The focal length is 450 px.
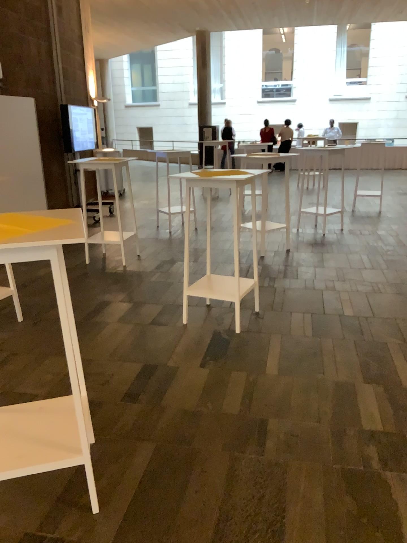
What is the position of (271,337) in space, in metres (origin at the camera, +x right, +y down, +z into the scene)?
(0.50, 0.50, 3.39)

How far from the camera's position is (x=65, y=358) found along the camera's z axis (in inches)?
86.9

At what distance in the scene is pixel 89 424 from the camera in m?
1.92

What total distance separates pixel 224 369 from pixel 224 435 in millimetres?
656

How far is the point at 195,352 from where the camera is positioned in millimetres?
3199

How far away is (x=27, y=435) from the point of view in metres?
1.94

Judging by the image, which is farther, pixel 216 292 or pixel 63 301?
pixel 216 292

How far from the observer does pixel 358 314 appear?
3803mm

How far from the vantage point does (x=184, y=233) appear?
3.38m

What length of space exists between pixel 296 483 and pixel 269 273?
9.90 ft

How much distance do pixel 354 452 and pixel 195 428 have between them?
80cm

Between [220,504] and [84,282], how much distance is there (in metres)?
3.11

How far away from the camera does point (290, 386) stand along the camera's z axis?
2760 mm

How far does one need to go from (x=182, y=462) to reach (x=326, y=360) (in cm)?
132

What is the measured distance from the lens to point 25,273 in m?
4.05

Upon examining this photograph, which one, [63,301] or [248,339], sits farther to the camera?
[248,339]

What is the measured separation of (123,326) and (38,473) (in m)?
1.67

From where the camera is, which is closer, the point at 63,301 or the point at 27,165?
the point at 63,301

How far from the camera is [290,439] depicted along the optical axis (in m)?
2.30

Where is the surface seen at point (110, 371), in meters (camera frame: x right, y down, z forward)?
(-0.62, 0.66, 2.97)

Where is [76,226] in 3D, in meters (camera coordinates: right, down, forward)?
(-0.46, -0.16, 1.65)

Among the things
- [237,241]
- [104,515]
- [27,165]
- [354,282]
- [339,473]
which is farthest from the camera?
[354,282]

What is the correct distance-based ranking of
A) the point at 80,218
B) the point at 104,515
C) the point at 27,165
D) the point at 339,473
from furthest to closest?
the point at 27,165
the point at 339,473
the point at 104,515
the point at 80,218
